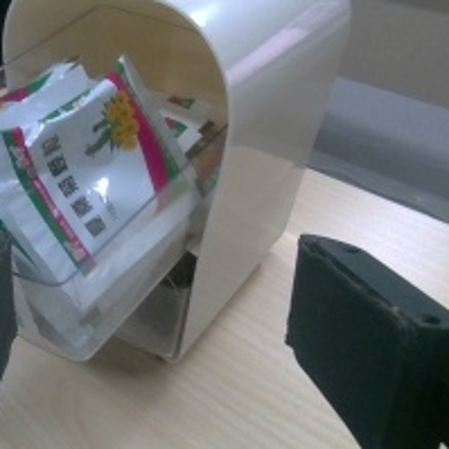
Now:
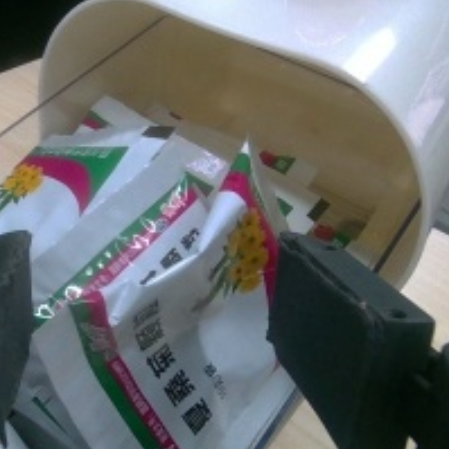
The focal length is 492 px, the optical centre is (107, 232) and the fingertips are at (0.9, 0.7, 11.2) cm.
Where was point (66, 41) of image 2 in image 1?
[19, 20]
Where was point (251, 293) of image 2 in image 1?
[130, 152]
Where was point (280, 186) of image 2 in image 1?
[180, 115]
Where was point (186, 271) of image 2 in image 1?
[73, 118]
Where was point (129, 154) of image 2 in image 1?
[53, 74]
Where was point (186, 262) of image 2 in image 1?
[72, 112]
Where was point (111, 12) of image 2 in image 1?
out of view
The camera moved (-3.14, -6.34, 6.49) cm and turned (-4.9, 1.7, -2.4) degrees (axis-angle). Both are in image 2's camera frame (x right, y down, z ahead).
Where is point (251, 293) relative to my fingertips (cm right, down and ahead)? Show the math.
Same point in image 1: (130, 152)
Lens distortion: small
Without the rotation = (130, 152) rotated by (4.9, -1.7, 2.4) degrees = (120, 109)
Shift in y = 109 − 293 = -184 px
Pixels from centre = 109 − 232 = -123 px
Depth = (focal length × move down − pixels from centre × move ahead) / shift = (492 × (-6.34) − (-123) × 6.49) / (-184) = (-3119.28 − (-798.27)) / (-184) = -2321.01 / (-184) = 12.6 cm
Right of the camera = (x − centre x) × depth / focal length = (251 − 107) × 12.6 / 492 = 3.7 cm
Down from the camera = (y − centre y) × depth / focal length = (293 − 232) × 12.6 / 492 = 1.6 cm
Offset = (right, down, depth) − fingertips = (3.7, 1.6, 12.6) − (0.9, 0.7, 11.2) = (2.8, 0.9, 1.4) cm
Would closing now pinch that exact spot? maybe
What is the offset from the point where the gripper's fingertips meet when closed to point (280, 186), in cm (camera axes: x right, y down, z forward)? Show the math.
Same point in image 1: (180, 115)
Lens distortion: small
Without the rotation = (180, 115) rotated by (4.9, -1.7, 2.4) degrees = (173, 73)
Shift in y = 73 − 186 = -113 px
Pixels from centre = 73 − 232 = -159 px
Depth = (focal length × move down − pixels from centre × move ahead) / shift = (492 × (-6.34) − (-159) × 6.49) / (-113) = (-3119.28 − (-1031.91)) / (-113) = -2087.37 / (-113) = 18.5 cm
Right of the camera = (x − centre x) × depth / focal length = (280 − 107) × 18.5 / 492 = 6.5 cm
Down from the camera = (y − centre y) × depth / focal length = (186 − 232) × 18.5 / 492 = -1.7 cm
Offset = (right, down, depth) − fingertips = (6.5, -1.7, 18.5) − (0.9, 0.7, 11.2) = (5.6, -2.4, 7.3) cm
Would closing now pinch that exact spot? no
